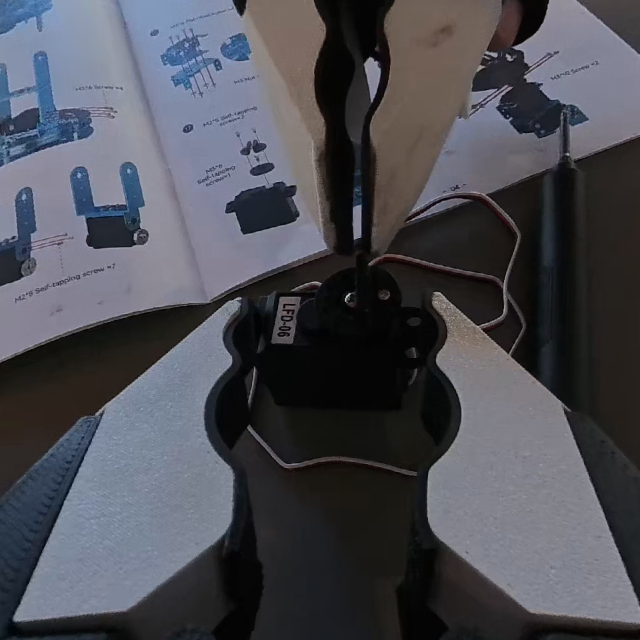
Relative to the camera, the spot at (219, 300) sits at a depth of 205 mm.
In the comparison between the spot at (194, 603) and the spot at (626, 357), the closer to the camera is the spot at (194, 603).
Checking the spot at (514, 316) against the spot at (512, 195), the farther from the camera turns out to be the spot at (512, 195).
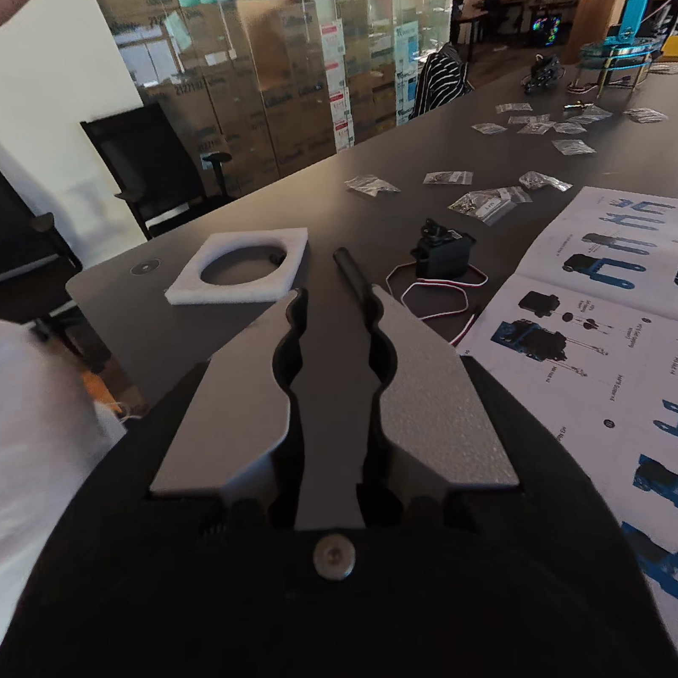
Relative to the camera, the spot at (442, 42) sits at a depth of 3524 mm.
In the comparison between the spot at (2, 327) and the spot at (658, 507), the closer to the camera is the spot at (658, 507).
Checking the spot at (353, 15) against the spot at (274, 282), the farther from the camera turns out to be the spot at (353, 15).
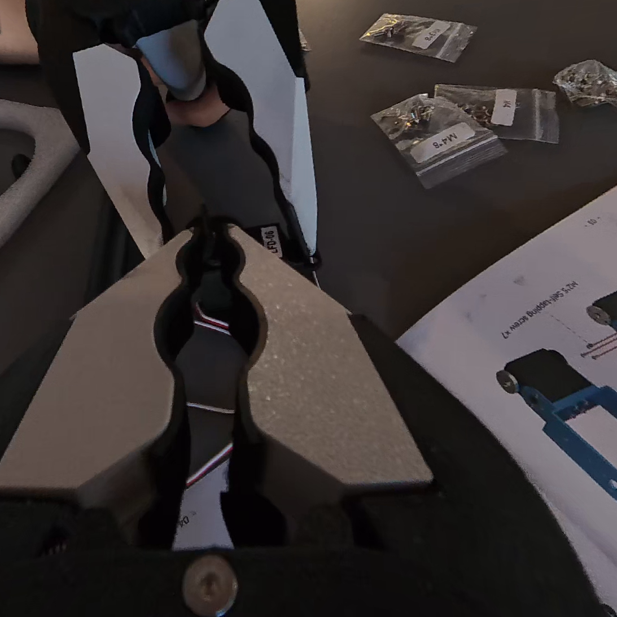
Relative to the camera, the spot at (457, 434) sits at a depth of 79 mm.
In the comparison between the spot at (430, 331) and the spot at (301, 287), the closer to the camera is the spot at (301, 287).
Checking the spot at (584, 419) against the spot at (241, 436), the farther from the camera turns out to be the spot at (584, 419).
